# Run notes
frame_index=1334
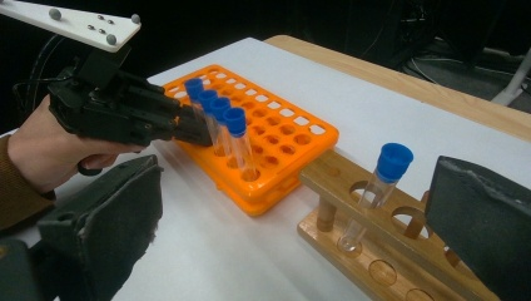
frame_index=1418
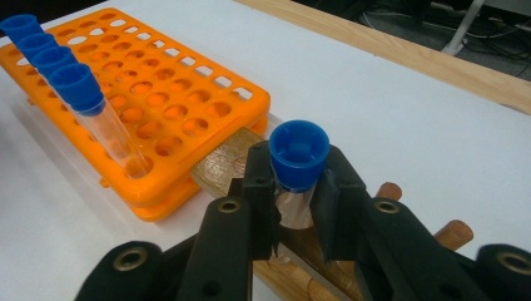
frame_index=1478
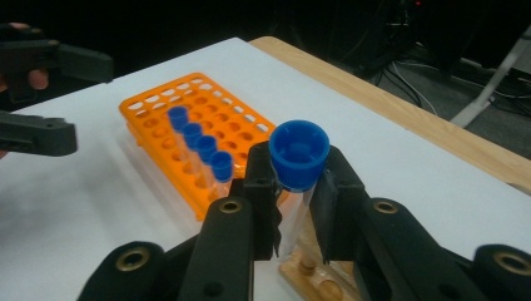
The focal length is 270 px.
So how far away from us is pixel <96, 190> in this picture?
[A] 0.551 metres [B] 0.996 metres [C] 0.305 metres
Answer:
C
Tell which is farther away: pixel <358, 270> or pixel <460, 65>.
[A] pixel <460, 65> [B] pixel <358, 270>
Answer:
A
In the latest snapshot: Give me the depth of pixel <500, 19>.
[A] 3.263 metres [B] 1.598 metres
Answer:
B
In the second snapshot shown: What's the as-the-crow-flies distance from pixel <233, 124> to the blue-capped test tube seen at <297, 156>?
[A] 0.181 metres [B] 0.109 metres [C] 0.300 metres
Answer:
B
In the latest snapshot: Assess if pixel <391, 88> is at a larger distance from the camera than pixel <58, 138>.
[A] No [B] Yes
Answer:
B
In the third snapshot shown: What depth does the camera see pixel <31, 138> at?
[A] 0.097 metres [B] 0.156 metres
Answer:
B
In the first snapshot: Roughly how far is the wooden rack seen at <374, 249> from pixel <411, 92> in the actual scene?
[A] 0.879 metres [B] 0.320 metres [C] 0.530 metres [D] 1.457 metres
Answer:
B
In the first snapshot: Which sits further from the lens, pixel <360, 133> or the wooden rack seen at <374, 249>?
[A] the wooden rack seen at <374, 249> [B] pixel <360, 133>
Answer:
B
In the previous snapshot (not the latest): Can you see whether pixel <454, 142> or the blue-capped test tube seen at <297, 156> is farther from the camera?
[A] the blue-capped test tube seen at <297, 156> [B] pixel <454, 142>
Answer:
B
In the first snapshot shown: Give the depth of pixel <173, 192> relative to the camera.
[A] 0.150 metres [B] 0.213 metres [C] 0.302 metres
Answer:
C
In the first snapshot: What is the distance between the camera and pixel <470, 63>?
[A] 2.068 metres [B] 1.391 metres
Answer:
B
